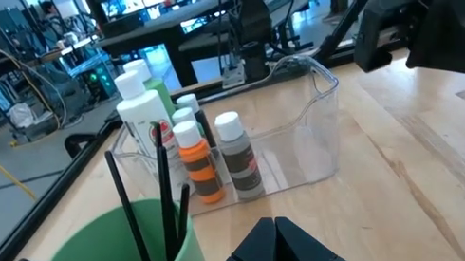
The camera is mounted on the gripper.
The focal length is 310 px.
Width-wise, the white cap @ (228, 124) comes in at 0.026 m.
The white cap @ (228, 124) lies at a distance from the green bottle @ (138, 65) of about 0.140 m.
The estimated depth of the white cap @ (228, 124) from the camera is 0.326 m.
